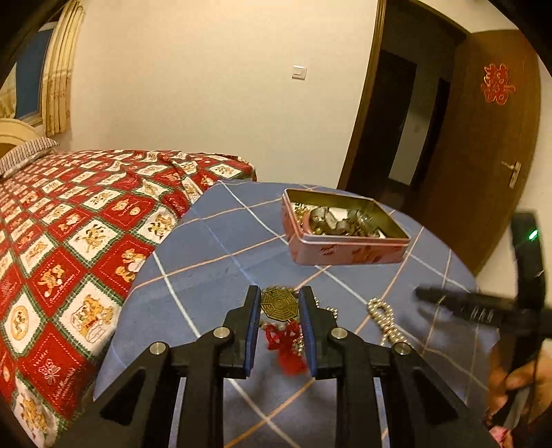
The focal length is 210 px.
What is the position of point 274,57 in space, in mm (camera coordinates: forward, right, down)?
(1032, -21, -1196)

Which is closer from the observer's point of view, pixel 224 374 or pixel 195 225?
pixel 224 374

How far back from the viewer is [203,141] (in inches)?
55.76

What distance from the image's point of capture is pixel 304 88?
3.748 feet

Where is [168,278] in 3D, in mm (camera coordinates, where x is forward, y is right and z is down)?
(211, -121, 46)

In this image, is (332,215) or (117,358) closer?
(117,358)

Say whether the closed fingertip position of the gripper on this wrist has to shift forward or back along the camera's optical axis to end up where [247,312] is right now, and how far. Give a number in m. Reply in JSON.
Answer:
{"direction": "back", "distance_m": 0.041}

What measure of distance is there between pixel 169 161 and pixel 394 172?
3261 millimetres

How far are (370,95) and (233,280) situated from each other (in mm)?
1475

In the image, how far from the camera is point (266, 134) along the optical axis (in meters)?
1.36

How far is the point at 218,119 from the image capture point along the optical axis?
131.6 cm

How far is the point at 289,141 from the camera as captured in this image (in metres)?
1.37

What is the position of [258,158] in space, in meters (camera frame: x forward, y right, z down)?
(1.462, -0.143, -0.576)

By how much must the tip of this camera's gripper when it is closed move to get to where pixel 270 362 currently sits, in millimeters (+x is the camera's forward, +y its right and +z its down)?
(36, -6, 77)

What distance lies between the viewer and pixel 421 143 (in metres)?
2.47

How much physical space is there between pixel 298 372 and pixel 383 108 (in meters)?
3.24

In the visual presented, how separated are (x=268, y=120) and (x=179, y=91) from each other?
2.440ft

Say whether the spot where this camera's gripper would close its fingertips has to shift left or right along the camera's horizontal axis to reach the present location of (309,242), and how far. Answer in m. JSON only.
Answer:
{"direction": "right", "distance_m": 0.040}

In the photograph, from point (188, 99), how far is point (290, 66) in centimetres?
76.9

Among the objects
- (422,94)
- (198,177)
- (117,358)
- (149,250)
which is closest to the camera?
(117,358)

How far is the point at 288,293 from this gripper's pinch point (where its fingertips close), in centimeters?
11.0

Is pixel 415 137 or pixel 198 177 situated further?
pixel 415 137

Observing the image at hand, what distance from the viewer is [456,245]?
1.03 meters

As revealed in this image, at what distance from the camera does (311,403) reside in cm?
13.5

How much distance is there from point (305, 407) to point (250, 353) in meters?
0.12

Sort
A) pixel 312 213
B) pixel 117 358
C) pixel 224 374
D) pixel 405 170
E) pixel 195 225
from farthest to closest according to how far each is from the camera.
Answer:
pixel 405 170
pixel 312 213
pixel 195 225
pixel 117 358
pixel 224 374

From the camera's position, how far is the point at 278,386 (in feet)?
0.48
